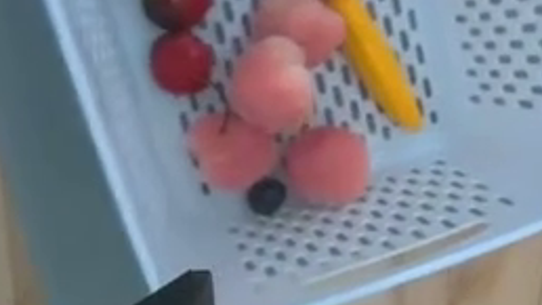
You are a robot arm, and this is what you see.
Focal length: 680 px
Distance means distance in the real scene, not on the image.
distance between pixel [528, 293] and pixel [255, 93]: 17.5cm.
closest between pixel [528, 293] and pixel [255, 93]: Pixel [255, 93].
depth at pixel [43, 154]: 26.1cm.
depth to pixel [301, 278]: 21.7cm.
